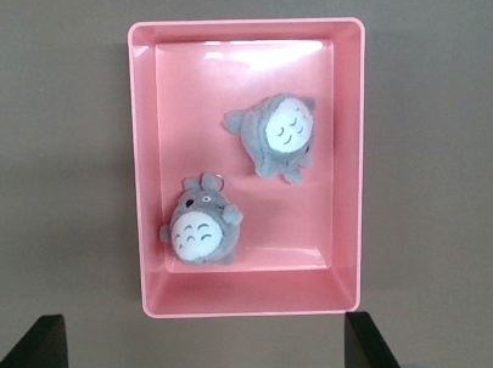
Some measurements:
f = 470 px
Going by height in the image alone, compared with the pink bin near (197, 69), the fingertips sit lower.
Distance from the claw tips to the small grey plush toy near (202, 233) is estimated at 375 mm.
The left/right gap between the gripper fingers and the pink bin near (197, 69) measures 33 mm to the left.
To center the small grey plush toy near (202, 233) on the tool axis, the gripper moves 24 mm to the left and 78 mm down.
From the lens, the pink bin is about 581 mm away.
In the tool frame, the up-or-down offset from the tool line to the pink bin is 110 mm up.
